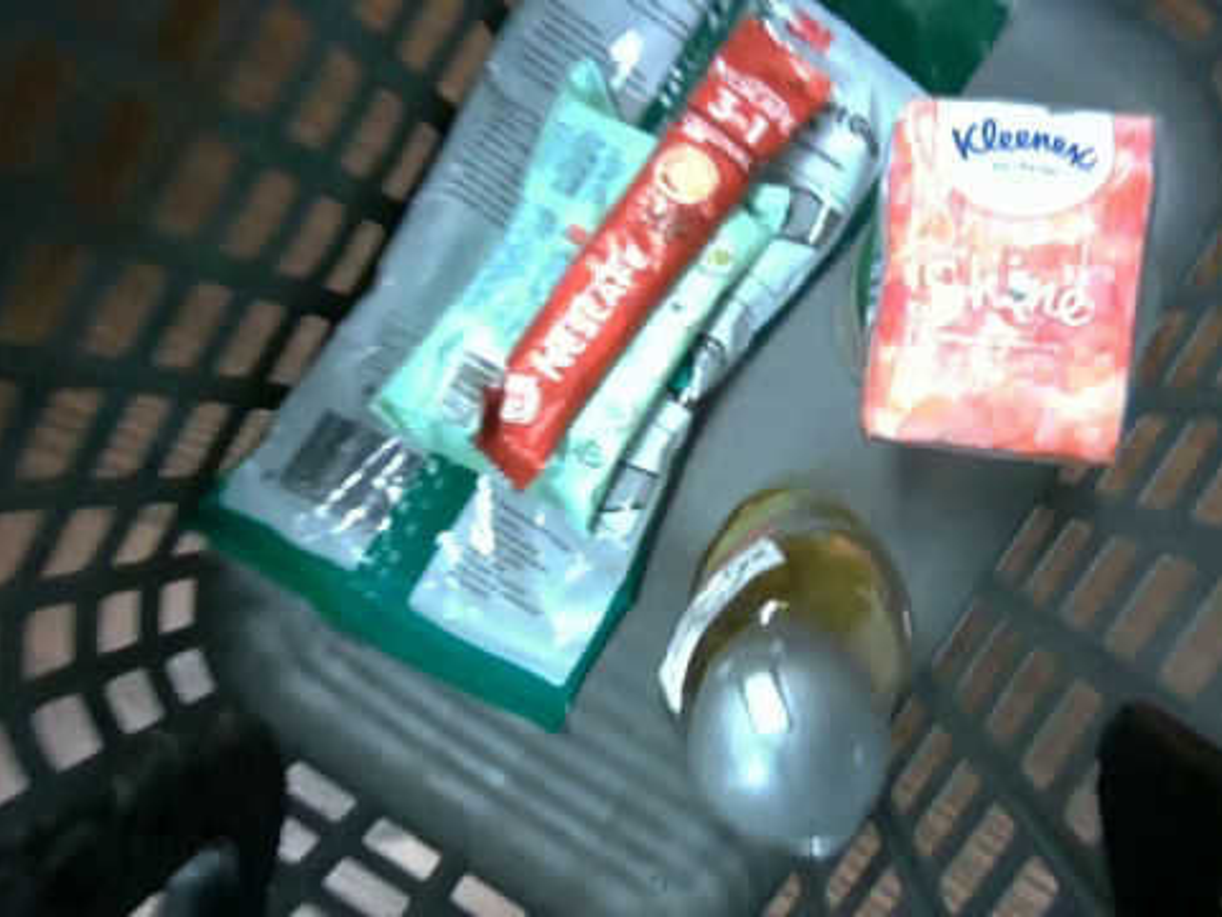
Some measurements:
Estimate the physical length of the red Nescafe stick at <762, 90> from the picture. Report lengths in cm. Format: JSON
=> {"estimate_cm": 15.3}
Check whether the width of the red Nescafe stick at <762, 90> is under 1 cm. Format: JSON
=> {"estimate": false}
